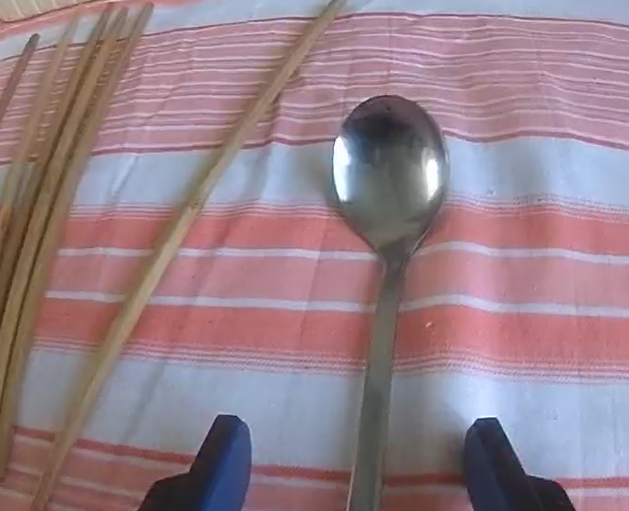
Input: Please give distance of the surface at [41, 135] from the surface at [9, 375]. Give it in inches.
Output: 4.6 inches.
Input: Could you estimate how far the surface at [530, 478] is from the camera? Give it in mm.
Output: 90 millimetres.
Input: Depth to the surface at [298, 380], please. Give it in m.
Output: 0.144 metres.
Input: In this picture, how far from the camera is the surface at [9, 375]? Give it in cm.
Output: 15.5 centimetres.
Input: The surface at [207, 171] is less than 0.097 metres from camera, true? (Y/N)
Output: N.
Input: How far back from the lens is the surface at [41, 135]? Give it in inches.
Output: 8.9 inches.
